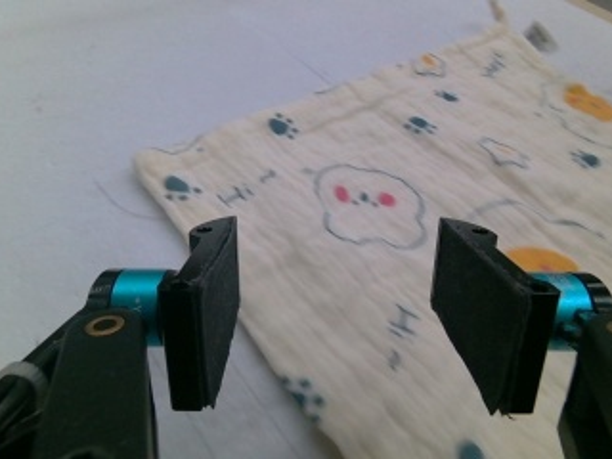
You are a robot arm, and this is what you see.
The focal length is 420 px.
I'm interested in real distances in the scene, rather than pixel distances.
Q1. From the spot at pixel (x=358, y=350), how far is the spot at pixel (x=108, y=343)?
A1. 0.102 m

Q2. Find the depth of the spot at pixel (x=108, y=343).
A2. 0.063 m

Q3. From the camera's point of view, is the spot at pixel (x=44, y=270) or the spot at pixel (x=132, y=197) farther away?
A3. the spot at pixel (x=132, y=197)

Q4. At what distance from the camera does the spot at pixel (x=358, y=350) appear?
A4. 0.149 m

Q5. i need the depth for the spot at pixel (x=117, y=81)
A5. 0.219 m

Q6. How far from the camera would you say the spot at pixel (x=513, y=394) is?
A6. 0.073 m

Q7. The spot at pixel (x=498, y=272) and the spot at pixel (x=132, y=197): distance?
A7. 0.146 m

